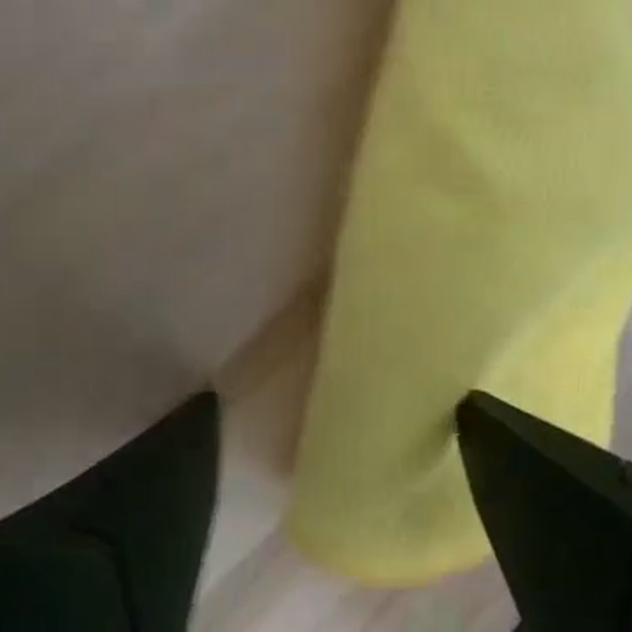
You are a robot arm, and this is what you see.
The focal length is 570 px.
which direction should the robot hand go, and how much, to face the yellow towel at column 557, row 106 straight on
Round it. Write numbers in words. three centimetres to the right / six centimetres up
